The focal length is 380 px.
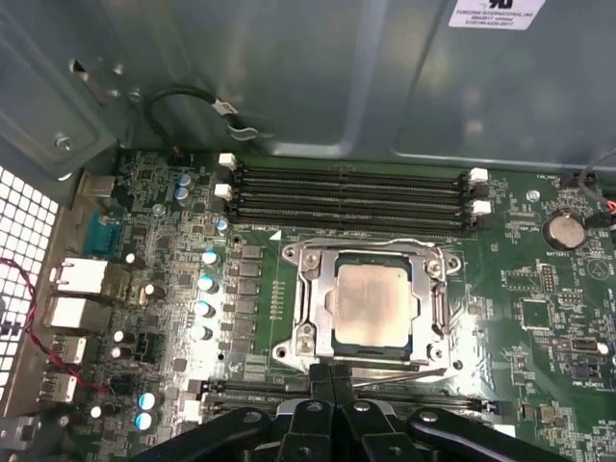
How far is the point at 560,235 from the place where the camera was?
0.716 ft

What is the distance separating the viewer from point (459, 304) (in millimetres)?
212

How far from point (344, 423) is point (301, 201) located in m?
0.14

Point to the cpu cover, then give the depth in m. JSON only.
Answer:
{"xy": [318, 290], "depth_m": 0.209}

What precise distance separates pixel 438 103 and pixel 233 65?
10.1cm

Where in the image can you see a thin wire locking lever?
(366, 243)

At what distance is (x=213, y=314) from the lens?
8.27 inches

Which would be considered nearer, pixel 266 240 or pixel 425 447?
pixel 425 447

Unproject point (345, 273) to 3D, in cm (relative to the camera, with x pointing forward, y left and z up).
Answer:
(21.1, -2.2, -2.1)

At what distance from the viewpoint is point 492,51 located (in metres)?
0.15

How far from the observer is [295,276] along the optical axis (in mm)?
217

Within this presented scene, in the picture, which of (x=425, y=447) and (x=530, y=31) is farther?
(x=530, y=31)

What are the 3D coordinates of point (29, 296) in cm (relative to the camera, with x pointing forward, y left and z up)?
(17.5, 12.8, -2.9)

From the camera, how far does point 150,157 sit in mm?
243

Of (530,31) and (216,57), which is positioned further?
(216,57)

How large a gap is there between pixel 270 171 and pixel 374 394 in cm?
13.9

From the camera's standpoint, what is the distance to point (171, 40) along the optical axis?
165 mm

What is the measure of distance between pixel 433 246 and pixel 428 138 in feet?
0.20

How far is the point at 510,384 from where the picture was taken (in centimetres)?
19.9
